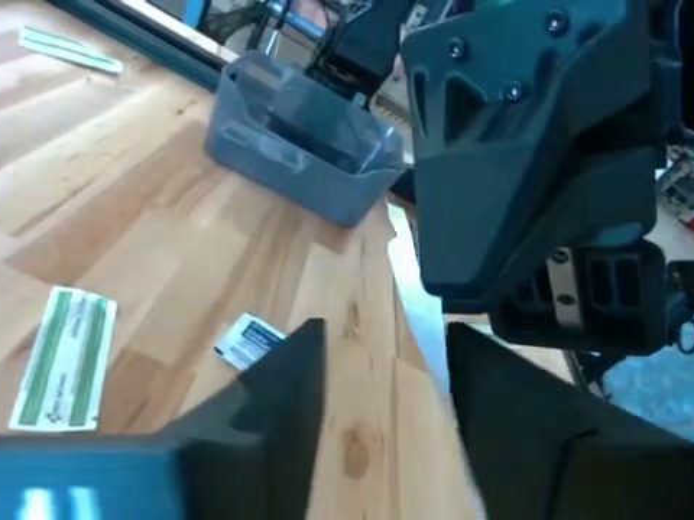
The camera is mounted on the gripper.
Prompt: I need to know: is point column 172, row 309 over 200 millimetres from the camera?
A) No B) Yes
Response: B

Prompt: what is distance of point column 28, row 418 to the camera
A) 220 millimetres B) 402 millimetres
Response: A

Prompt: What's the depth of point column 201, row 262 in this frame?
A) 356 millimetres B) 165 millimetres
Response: A

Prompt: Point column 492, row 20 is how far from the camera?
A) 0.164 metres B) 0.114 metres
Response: B

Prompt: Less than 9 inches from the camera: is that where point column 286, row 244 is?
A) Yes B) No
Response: B

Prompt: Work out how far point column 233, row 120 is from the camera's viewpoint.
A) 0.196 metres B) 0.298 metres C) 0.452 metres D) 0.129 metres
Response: C

